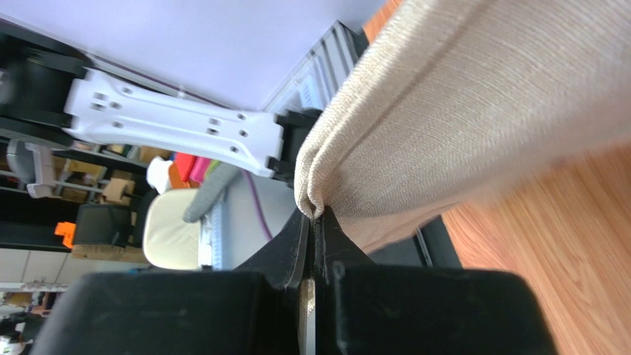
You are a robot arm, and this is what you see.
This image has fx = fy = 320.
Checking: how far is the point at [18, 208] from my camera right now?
roughly 3498 millimetres
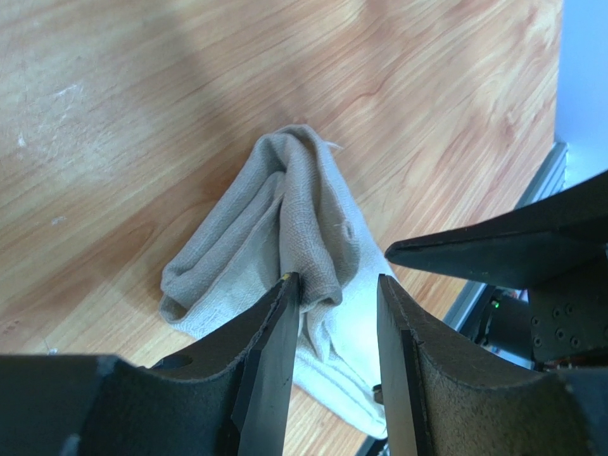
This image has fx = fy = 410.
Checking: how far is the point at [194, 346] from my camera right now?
roughly 84 millimetres
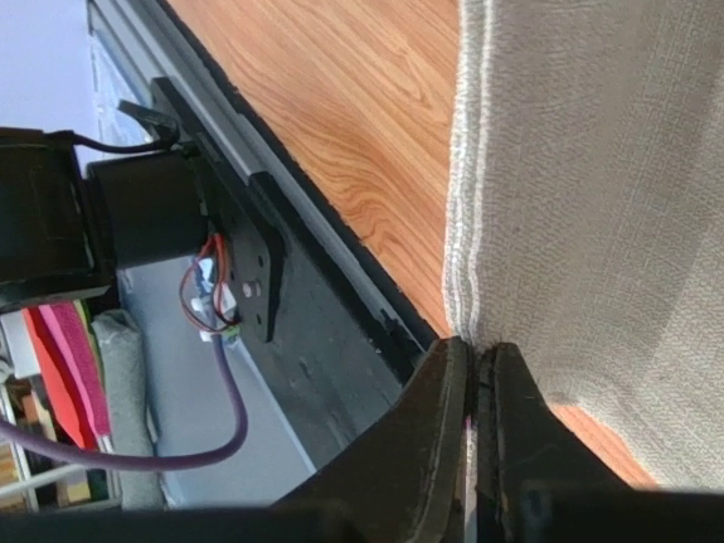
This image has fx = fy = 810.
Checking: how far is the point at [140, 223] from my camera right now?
roughly 466 millimetres
